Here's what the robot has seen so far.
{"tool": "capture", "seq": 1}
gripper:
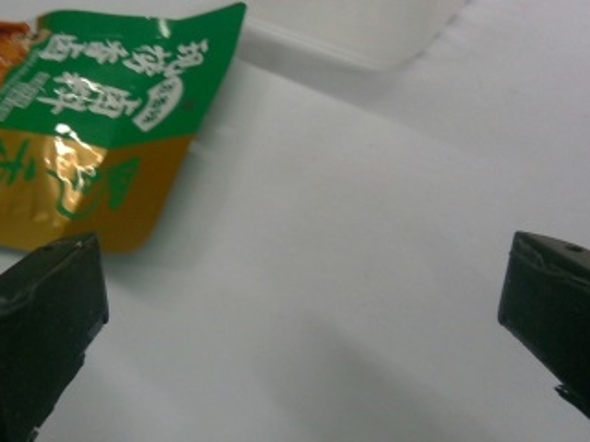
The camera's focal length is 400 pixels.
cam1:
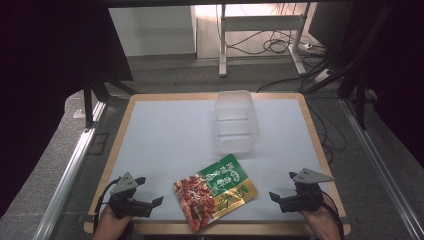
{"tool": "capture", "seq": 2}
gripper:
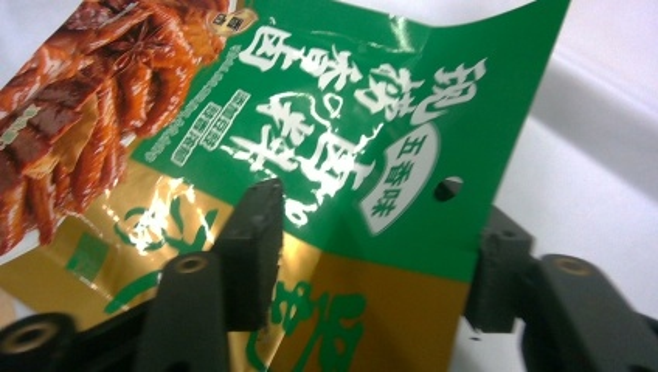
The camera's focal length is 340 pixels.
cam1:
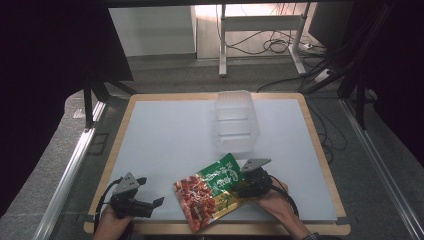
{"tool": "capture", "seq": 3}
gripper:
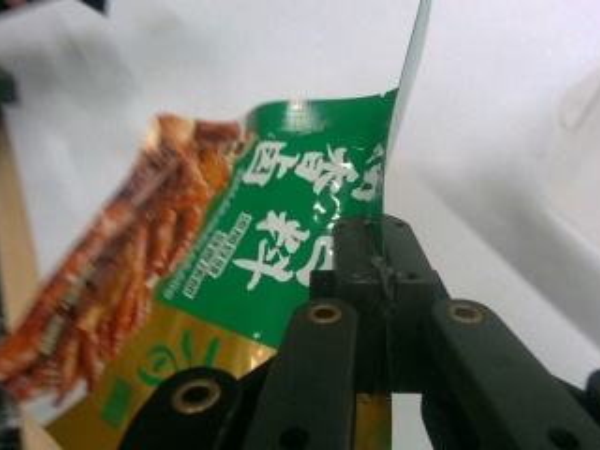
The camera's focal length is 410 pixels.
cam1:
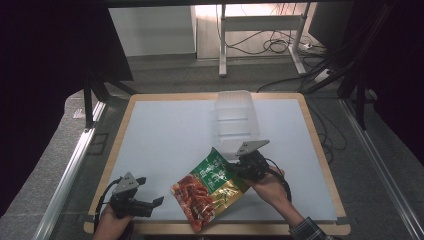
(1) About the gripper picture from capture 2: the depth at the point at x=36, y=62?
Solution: Close to 16.2 cm.
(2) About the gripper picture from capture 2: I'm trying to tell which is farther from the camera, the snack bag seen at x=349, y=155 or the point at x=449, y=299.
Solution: The snack bag seen at x=349, y=155.
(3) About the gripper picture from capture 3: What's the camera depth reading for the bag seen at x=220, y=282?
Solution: Its depth is about 19.0 cm.
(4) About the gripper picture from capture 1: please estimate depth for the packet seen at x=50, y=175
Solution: The camera is 17.7 cm from the packet seen at x=50, y=175.
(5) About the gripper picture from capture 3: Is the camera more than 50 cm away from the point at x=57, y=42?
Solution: no
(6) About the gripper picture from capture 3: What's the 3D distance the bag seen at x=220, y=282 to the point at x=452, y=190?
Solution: Looks like 12.4 cm.
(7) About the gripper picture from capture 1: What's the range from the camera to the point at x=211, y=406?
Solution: About 13.3 cm from the camera.
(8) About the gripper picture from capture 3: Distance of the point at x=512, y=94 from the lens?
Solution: Close to 22.9 cm.
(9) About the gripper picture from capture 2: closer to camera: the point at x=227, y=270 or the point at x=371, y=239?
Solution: Should be the point at x=227, y=270.
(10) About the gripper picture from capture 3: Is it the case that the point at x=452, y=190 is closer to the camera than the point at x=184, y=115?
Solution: yes
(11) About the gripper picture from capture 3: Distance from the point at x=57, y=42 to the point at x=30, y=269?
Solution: They're about 20.2 cm apart.
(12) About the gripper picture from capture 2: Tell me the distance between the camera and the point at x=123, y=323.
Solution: About 6.2 cm.
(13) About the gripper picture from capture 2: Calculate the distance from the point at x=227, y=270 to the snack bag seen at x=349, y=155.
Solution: 6.5 cm or so.
